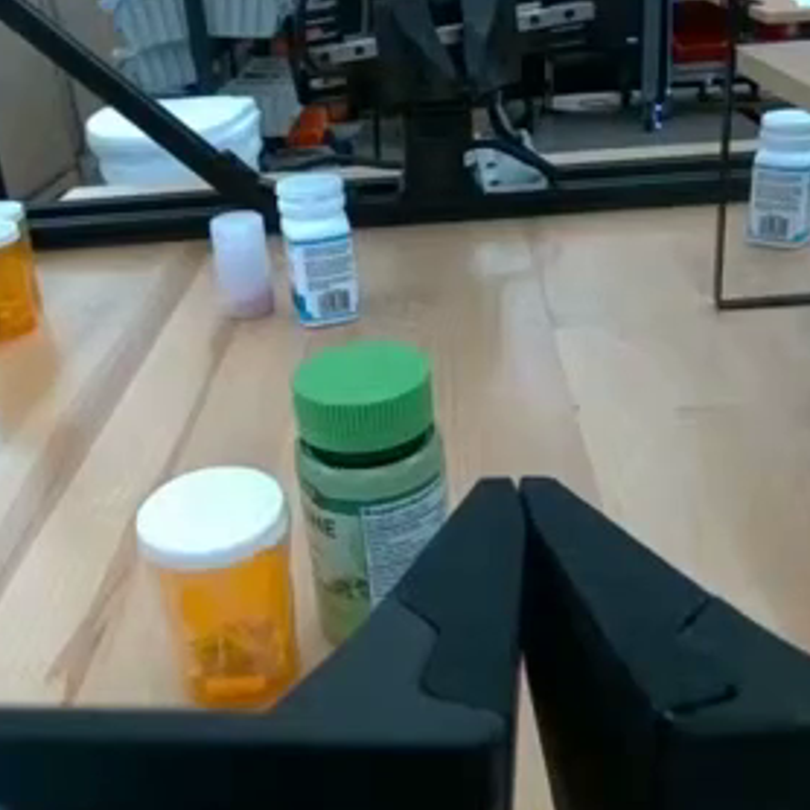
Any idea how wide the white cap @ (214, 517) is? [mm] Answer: I'd estimate 43 mm.
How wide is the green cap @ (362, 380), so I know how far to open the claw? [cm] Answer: 3.8 cm
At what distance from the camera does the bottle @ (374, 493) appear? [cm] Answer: That's 27.4 cm.
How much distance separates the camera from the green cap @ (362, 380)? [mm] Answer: 276 mm.
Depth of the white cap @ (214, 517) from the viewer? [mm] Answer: The white cap @ (214, 517) sits about 281 mm away.
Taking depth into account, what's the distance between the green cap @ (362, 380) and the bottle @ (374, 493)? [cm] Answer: About 3.3 cm.
